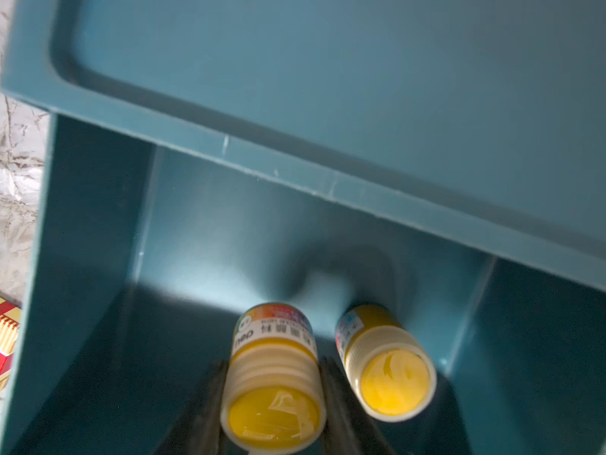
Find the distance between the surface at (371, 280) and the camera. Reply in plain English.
Roughly 13.7 cm from the viewpoint.

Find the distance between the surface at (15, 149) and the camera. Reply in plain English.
Roughly 24.2 cm from the viewpoint.

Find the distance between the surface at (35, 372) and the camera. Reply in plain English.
Roughly 7.7 cm from the viewpoint.

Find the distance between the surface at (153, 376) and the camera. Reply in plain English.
Roughly 13.1 cm from the viewpoint.

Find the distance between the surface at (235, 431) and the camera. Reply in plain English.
Roughly 6.9 cm from the viewpoint.

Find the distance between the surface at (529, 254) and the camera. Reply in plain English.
Roughly 6.5 cm from the viewpoint.

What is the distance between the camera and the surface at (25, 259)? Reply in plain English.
About 25.2 cm from the camera.

